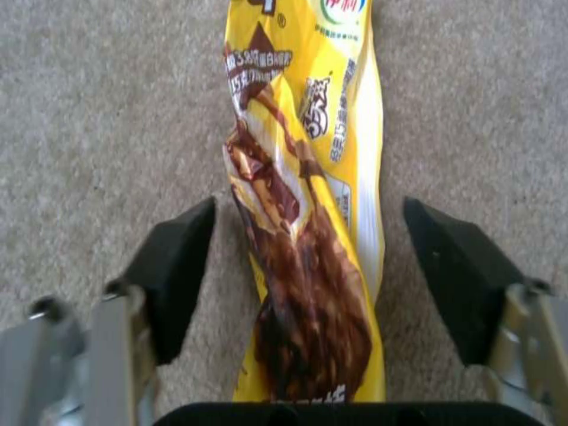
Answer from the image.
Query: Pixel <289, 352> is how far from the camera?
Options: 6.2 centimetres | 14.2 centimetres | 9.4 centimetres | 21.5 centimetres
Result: 9.4 centimetres
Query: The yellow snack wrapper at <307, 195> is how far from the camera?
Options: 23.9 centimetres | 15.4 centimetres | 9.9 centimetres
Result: 9.9 centimetres
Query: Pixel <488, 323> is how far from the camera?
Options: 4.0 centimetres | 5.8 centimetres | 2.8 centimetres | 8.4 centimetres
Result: 8.4 centimetres
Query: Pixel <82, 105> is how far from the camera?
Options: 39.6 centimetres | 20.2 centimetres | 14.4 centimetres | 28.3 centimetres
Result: 14.4 centimetres
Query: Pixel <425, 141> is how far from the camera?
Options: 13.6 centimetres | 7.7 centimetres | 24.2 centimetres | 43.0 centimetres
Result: 13.6 centimetres
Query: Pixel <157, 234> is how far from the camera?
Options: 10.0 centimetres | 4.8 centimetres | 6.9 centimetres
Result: 10.0 centimetres
